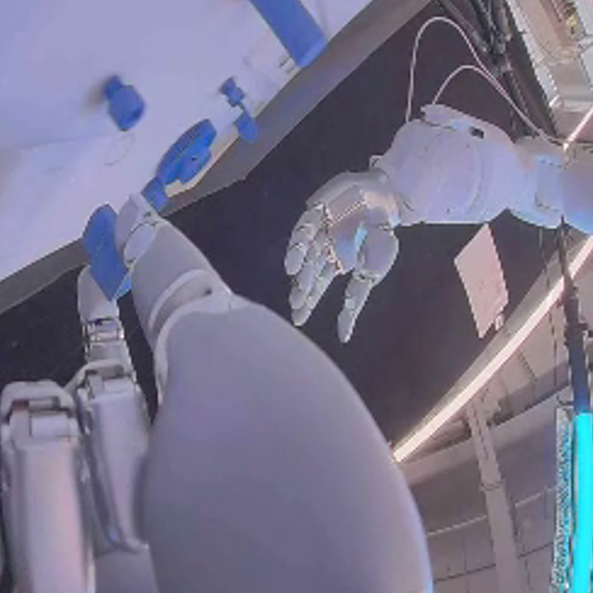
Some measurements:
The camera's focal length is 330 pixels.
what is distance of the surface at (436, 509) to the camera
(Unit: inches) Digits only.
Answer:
107.3
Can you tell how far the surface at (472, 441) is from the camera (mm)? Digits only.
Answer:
2798
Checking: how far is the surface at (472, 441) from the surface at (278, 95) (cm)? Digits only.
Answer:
315.0
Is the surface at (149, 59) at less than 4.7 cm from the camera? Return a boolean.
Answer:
False
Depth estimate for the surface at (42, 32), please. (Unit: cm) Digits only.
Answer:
5.5
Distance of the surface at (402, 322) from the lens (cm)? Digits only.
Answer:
123.5
